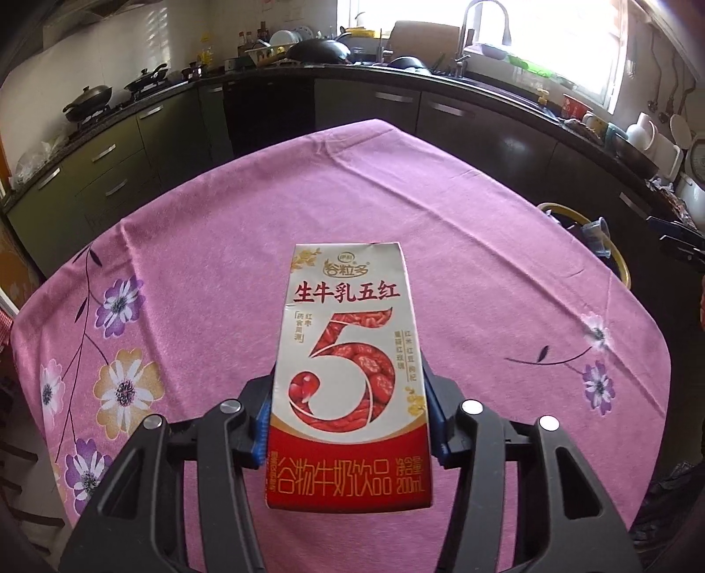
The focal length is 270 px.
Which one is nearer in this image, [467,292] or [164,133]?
[467,292]

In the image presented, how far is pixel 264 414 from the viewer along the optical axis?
0.255 feet

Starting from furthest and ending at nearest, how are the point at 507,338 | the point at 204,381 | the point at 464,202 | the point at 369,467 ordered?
the point at 464,202 > the point at 507,338 > the point at 204,381 > the point at 369,467

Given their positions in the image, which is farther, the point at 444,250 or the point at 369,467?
the point at 444,250

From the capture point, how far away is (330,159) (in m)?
0.314

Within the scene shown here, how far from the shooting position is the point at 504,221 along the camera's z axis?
258mm

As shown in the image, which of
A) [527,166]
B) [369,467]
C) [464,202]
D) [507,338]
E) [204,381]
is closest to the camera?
[369,467]

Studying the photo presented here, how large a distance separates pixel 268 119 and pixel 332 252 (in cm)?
117.0

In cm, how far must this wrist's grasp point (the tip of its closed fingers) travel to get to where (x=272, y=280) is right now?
9.5

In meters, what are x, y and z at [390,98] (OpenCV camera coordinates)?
(0.121, -0.569, 0.660)

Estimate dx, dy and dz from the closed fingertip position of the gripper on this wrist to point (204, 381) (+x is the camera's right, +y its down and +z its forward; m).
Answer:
(-0.089, 0.022, 0.012)

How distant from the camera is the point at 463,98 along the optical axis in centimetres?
55.2

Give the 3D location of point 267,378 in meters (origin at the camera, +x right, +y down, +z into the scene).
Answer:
(-0.029, 0.032, 0.090)

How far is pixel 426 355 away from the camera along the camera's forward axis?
0.527 ft

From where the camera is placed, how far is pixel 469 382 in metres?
0.149

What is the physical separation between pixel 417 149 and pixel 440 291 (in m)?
0.262

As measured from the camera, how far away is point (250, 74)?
2.743 ft

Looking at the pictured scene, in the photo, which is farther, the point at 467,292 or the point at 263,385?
the point at 467,292

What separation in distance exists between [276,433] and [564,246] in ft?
1.103

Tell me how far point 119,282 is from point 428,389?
0.267 m

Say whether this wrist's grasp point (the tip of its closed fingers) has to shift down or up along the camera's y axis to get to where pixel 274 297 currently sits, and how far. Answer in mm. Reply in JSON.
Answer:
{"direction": "up", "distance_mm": 29}

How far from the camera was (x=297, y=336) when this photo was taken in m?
0.098

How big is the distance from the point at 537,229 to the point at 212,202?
0.363m

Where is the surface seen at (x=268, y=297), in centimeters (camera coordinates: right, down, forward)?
(-5.7, 0.6, 18.4)

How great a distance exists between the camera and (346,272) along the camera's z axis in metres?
0.116

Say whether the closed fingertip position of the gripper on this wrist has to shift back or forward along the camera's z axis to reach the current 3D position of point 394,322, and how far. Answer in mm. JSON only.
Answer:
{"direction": "back", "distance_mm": 30}

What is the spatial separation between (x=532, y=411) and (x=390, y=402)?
124mm
